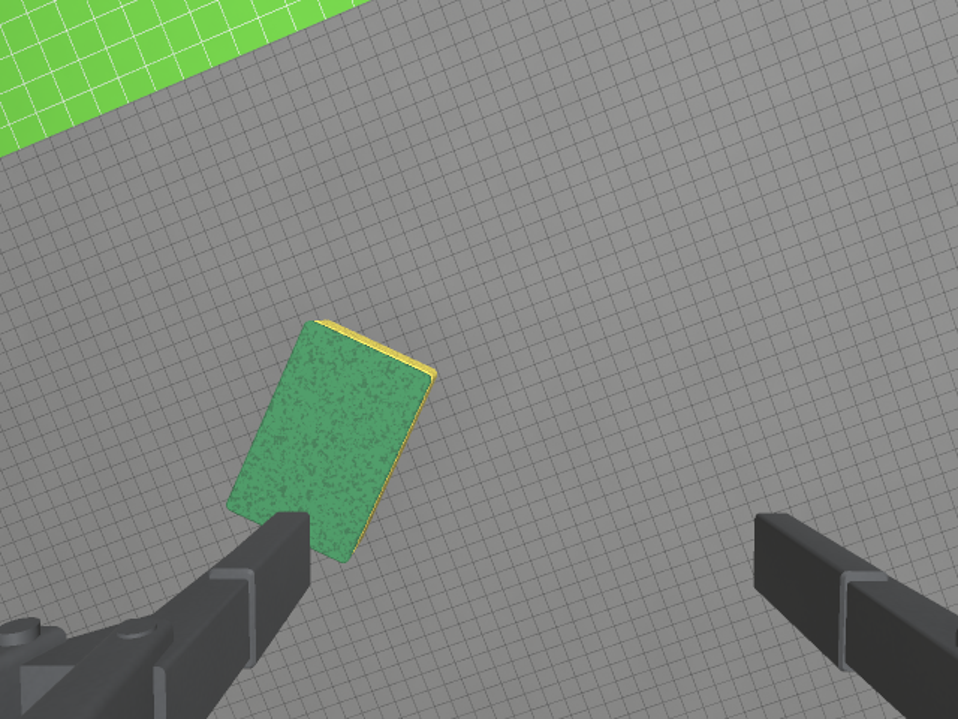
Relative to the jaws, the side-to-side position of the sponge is eight centimetres to the left.
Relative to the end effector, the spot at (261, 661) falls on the left.
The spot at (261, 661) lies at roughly thirty-five centimetres from the camera.
